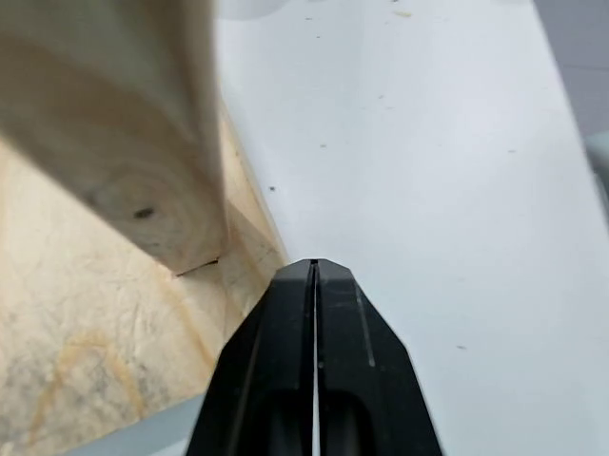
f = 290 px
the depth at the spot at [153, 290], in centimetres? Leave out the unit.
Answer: 11.3
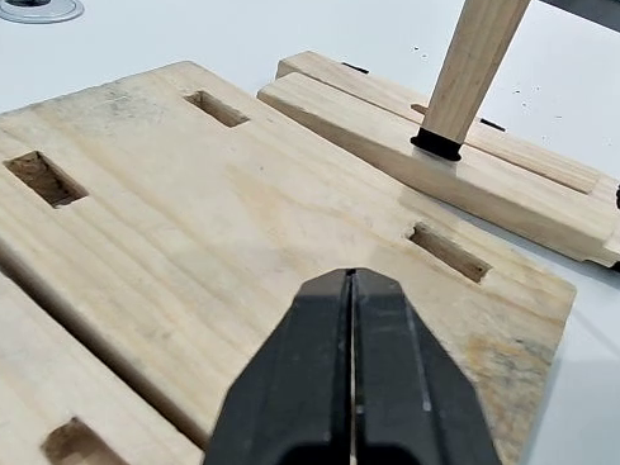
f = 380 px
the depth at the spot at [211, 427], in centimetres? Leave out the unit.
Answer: 10.1
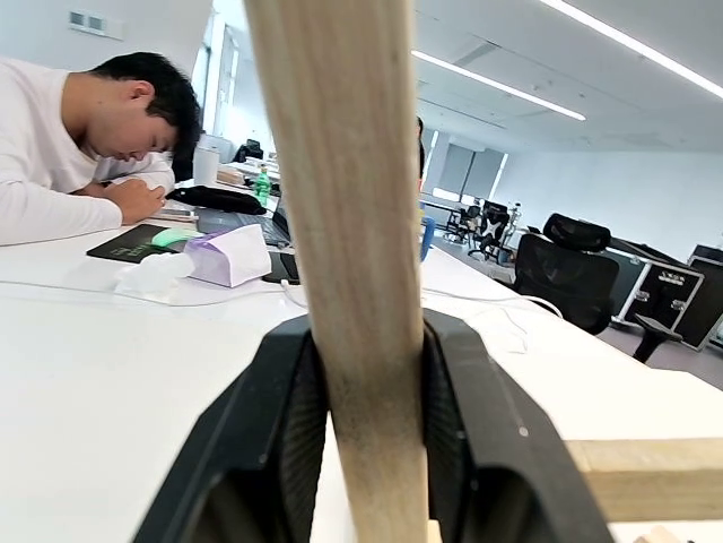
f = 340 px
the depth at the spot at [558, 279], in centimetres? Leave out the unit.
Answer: 159.7
